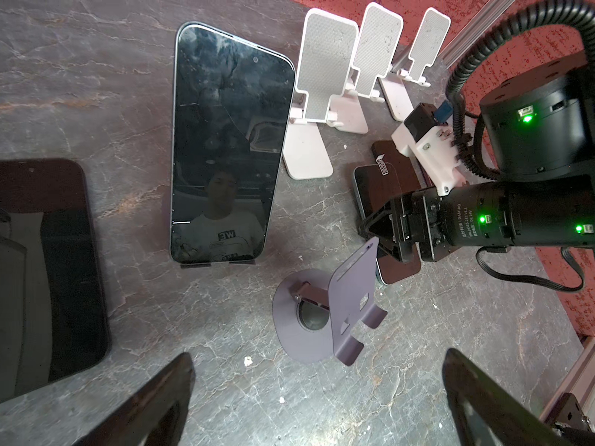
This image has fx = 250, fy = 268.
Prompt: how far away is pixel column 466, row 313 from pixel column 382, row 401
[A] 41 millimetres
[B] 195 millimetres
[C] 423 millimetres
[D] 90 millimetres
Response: B

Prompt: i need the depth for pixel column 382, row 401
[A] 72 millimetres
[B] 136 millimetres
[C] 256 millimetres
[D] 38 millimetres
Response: C

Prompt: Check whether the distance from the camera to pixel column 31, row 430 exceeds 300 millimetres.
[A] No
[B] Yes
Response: A

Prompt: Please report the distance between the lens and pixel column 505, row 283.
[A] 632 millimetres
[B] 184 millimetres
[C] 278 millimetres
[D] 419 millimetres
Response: D

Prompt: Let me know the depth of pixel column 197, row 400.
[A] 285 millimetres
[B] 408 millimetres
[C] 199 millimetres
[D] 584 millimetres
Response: C

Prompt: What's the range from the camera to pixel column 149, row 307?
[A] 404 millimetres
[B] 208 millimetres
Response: B

